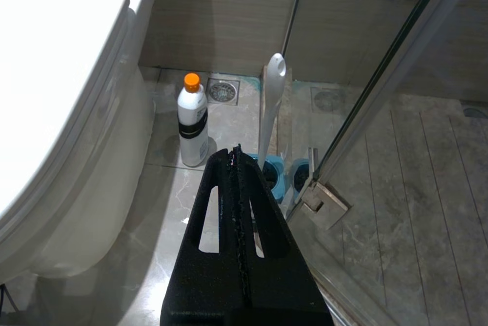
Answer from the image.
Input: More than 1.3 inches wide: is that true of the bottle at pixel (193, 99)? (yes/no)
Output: Yes
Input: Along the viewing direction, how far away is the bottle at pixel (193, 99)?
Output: About 25.2 inches from the camera.
